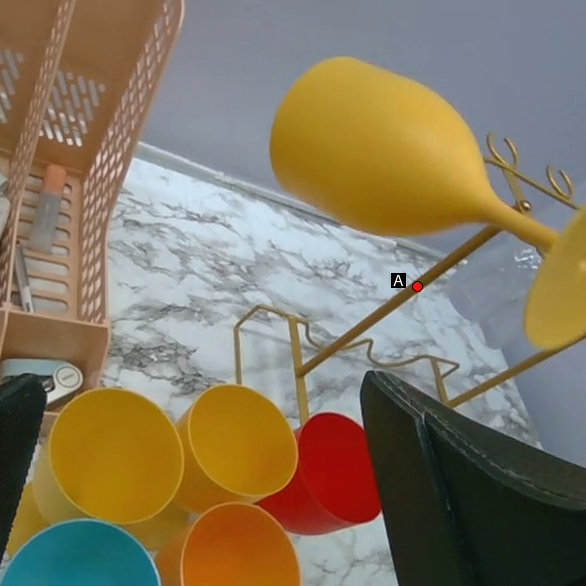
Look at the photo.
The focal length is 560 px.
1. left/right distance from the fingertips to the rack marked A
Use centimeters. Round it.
right by 17
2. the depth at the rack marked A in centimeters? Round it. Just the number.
48
